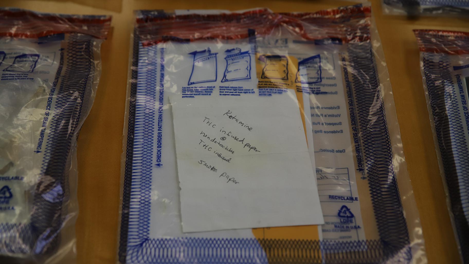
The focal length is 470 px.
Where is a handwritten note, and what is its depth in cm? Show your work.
Position in the image: (243, 163)
Endpoints: (170, 100), (319, 224)
Size in pixels = sqrt((319 - 170)^2 + (224 - 100)^2) = 194 px
Real size ≈ 19.0 cm
Distance = focal length * real size / size in pixels = 470 * 19.0 / 194 = 46.0 cm
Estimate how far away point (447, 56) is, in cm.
51.9
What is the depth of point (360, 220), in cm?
44.7
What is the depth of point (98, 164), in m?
0.473
